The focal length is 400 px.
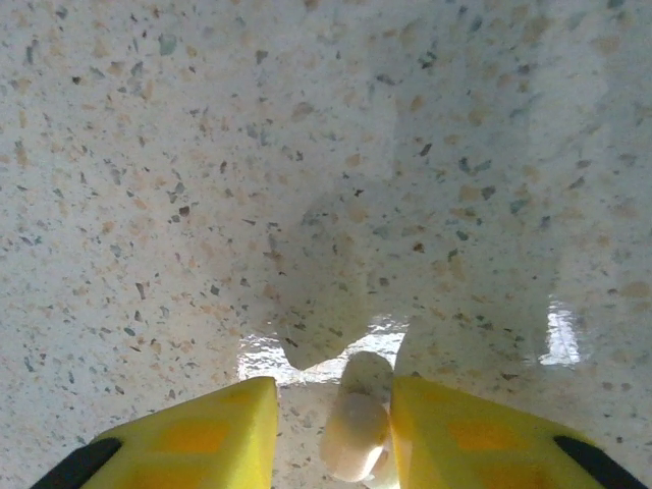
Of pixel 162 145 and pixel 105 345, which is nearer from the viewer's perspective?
pixel 162 145

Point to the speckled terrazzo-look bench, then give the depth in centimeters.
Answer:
[205,153], 8.3 centimeters

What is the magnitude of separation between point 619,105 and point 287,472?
4.64 inches

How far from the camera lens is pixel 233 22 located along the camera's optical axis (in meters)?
0.072

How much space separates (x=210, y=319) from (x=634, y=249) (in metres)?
0.091

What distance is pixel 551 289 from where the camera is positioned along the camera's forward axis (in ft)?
0.250

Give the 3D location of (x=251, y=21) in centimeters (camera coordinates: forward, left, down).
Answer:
(7.1, 1.4, -4.1)

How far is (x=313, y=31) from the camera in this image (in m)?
0.069

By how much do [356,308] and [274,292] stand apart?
0.063ft

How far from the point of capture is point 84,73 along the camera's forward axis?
83mm

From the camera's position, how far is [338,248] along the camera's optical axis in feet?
0.275

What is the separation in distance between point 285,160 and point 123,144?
3.8 centimetres

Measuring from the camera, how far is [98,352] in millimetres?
116

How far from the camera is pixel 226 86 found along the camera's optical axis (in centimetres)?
7.7

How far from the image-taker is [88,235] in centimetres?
10.0

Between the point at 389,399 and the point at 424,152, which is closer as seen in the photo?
the point at 424,152

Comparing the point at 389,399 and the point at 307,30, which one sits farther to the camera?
the point at 389,399

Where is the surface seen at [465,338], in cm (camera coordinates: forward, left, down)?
(8.5, -2.9, 1.9)
